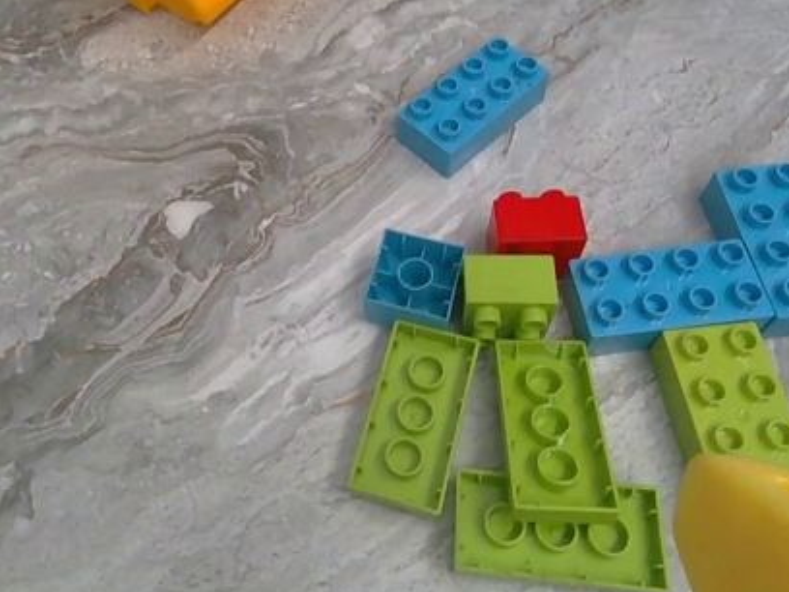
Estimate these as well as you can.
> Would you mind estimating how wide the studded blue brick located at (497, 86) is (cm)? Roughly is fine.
3
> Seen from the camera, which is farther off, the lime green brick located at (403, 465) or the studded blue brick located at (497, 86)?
studded blue brick
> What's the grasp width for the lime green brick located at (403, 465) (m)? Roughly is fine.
0.03
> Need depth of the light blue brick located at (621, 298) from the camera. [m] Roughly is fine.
0.27
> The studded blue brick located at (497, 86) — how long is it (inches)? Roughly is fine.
3
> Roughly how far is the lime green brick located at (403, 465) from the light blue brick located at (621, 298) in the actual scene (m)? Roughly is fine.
0.10
